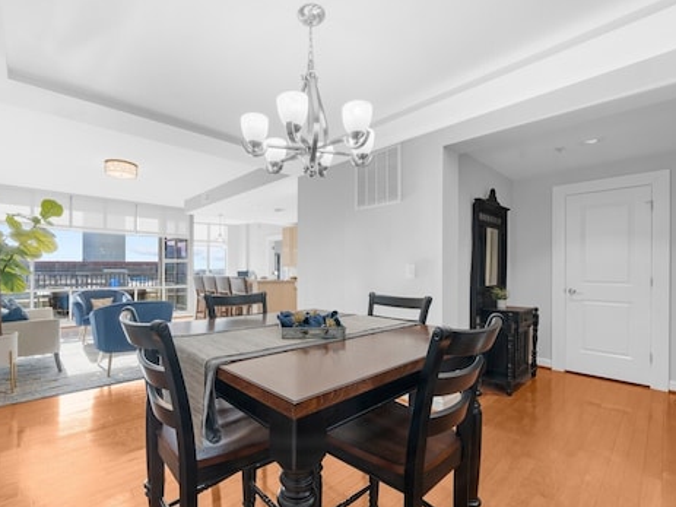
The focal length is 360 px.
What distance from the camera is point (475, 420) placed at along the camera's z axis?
1.54 m

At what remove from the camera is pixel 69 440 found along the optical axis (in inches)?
86.7

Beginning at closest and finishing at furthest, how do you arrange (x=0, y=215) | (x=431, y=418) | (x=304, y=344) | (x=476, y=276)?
(x=431, y=418) → (x=304, y=344) → (x=476, y=276) → (x=0, y=215)

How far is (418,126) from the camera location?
10.6 feet

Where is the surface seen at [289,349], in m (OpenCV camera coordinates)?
(-0.19, 0.37, 1.35)

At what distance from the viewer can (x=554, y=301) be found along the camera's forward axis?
4201 millimetres

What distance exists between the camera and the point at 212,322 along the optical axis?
1948mm

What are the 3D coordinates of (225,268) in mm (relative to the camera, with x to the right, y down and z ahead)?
(-3218, 438, 9926)

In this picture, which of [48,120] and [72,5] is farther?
[48,120]

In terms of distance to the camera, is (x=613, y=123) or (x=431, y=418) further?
(x=613, y=123)

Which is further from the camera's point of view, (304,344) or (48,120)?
(48,120)

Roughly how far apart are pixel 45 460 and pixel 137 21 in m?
2.62

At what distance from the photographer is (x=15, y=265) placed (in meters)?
3.11

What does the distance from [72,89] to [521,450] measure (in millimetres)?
4082

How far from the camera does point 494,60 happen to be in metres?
2.56

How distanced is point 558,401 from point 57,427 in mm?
3993

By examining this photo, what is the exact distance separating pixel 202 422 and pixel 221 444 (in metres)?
0.21

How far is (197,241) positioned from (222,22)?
7.82 metres

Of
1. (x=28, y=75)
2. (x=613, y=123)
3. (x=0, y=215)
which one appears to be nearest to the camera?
(x=28, y=75)

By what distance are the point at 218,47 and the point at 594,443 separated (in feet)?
11.6

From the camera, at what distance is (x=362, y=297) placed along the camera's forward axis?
356 centimetres

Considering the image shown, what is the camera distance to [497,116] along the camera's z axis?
2.78m

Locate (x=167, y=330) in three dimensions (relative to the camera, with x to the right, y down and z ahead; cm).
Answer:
(-48, 22, 97)
